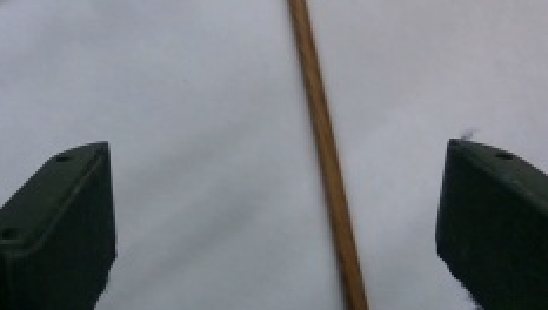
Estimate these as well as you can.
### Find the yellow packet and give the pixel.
I don't see a yellow packet.

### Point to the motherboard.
The camera can't see the motherboard from here.

### What's the distance from my viewpoint to the thin wooden stick @ (321, 149)?
0.16 m

### please estimate depth for the spot at pixel (172, 36)
0.16 m

### Could you estimate how far the spot at pixel (344, 212) is from the camera?
0.16 m

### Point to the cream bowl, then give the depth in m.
This image doesn't seem to have a cream bowl in it.

